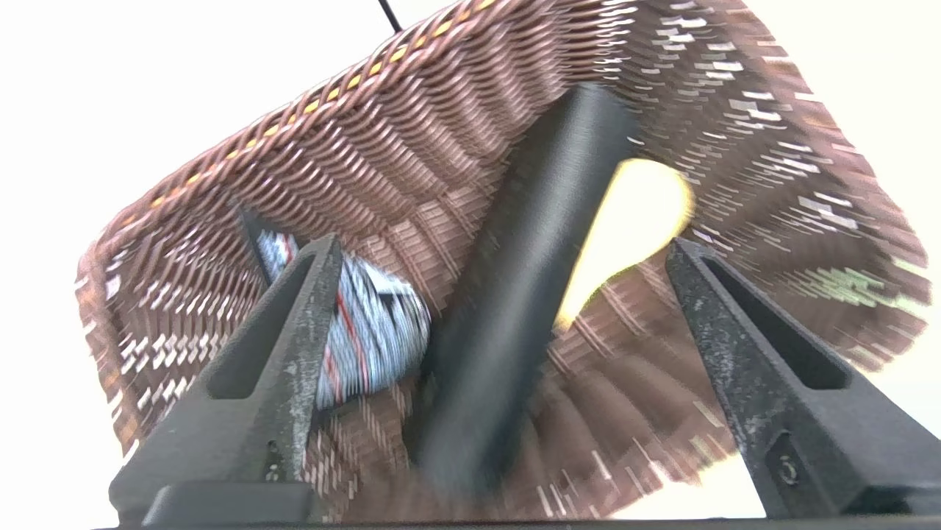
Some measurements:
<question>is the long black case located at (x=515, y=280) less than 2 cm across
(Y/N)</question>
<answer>N</answer>
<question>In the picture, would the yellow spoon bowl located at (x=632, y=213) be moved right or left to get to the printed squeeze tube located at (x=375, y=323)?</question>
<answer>left</answer>
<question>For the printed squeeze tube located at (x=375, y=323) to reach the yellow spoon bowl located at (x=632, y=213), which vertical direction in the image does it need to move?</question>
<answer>up</answer>
